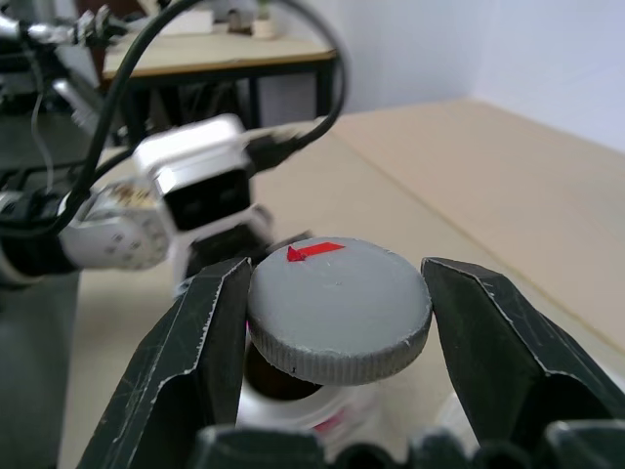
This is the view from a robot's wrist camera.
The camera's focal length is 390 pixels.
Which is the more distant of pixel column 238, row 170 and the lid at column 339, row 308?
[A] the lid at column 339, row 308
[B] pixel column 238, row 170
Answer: B
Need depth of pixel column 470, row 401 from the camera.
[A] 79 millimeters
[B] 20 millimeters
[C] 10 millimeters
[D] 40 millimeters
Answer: A
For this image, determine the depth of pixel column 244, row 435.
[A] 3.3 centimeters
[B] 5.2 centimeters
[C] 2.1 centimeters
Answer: B
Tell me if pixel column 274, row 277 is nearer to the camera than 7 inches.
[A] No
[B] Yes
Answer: B
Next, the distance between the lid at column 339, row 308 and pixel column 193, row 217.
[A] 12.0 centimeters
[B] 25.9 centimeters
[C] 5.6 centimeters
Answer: A
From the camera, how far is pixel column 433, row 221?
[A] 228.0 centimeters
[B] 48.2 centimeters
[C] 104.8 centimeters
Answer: B
